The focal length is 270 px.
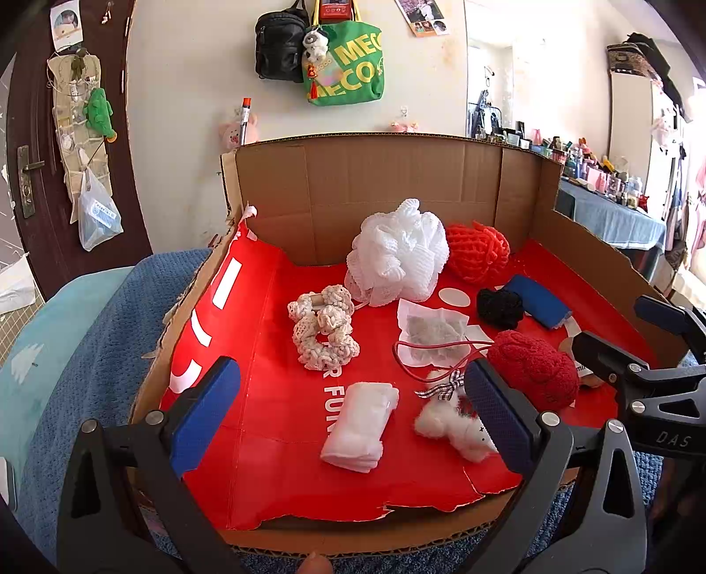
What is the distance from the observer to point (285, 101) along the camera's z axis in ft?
3.229

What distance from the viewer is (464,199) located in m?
0.272

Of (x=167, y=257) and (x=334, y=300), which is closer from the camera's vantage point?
(x=334, y=300)

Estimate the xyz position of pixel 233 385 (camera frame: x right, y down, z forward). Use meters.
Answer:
(-0.048, 0.043, 0.099)

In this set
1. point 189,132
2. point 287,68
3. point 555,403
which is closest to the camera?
point 555,403

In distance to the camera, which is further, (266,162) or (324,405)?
(266,162)

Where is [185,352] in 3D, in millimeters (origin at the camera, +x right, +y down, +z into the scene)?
(-90, 38, 125)

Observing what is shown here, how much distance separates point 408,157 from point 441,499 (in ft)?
0.888

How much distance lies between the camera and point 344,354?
0.171m

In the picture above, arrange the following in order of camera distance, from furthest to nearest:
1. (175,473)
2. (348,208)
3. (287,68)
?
(287,68) → (348,208) → (175,473)

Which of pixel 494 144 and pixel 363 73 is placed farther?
pixel 363 73

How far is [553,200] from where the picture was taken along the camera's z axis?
0.249 metres

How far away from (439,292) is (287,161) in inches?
7.45

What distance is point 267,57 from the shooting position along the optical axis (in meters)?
0.753

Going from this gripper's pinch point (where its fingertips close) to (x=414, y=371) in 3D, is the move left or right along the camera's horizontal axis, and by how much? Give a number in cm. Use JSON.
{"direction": "right", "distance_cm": 4.2}

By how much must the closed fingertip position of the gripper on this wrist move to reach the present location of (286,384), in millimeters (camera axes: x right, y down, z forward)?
(-40, 31, 32)

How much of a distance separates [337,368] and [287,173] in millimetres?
181

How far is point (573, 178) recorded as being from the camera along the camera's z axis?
3.283 feet

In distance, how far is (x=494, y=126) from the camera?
43.70 inches

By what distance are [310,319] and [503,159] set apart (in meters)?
0.264

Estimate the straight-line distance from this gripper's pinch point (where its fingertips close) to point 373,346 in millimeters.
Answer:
66

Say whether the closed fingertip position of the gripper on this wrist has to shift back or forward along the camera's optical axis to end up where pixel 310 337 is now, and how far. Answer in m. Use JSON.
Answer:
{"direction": "forward", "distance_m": 0.049}

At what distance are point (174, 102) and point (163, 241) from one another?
2.519 ft

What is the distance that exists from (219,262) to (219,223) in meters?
1.249

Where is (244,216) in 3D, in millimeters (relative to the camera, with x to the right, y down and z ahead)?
(-94, -59, 225)

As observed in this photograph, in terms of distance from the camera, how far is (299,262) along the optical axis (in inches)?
11.43

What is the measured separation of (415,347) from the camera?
177 mm
